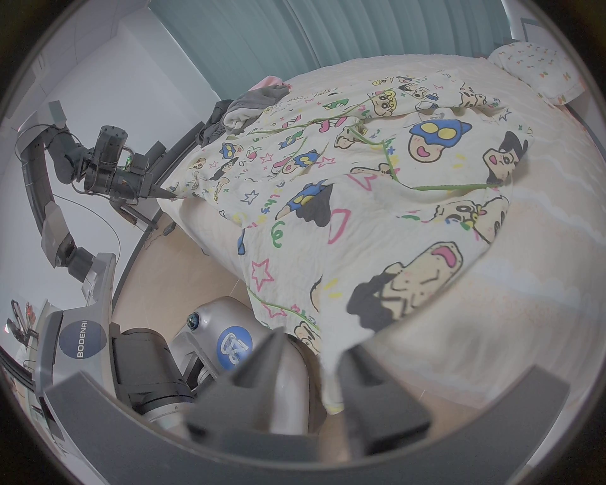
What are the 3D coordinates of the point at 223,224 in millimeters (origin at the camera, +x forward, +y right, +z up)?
(207, -107, 24)

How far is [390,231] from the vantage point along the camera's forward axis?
0.086m

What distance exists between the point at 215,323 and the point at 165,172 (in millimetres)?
2404

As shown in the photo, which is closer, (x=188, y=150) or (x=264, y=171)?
(x=264, y=171)

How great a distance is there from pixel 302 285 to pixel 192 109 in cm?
294.3

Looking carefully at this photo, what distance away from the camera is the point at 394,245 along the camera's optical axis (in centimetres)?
8.2

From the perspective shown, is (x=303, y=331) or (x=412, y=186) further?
(x=303, y=331)

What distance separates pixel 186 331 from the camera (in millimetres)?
358

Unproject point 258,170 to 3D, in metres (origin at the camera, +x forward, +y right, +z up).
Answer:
(0.227, -0.067, 0.109)

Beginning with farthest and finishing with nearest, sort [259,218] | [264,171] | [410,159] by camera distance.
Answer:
[264,171] → [259,218] → [410,159]

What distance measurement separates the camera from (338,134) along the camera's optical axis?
0.185 m

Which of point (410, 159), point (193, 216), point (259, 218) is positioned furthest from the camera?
point (193, 216)

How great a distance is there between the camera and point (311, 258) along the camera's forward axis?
11.6 centimetres

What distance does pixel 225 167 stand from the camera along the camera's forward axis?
29.4 centimetres

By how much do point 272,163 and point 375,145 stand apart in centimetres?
14.2

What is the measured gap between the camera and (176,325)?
780 mm

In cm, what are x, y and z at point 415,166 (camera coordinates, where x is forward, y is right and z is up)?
(10.4, 8.7, 5.9)

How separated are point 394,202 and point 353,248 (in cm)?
4.7

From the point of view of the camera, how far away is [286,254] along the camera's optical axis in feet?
0.418

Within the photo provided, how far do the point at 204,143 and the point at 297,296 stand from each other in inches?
34.62

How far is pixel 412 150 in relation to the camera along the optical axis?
0.107 metres

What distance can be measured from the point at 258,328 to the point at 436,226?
1.127 ft

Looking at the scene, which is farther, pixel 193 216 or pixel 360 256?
pixel 193 216
